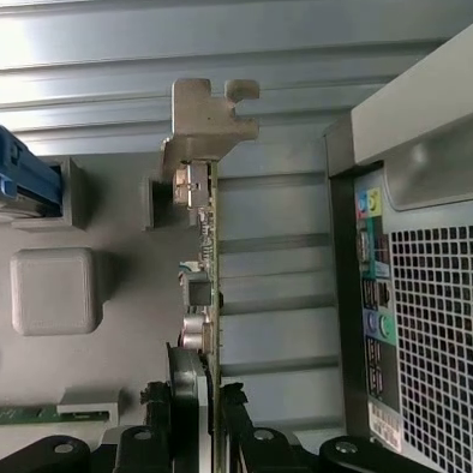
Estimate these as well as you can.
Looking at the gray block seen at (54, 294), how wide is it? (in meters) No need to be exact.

about 0.03m

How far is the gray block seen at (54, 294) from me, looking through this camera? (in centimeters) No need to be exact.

about 16cm

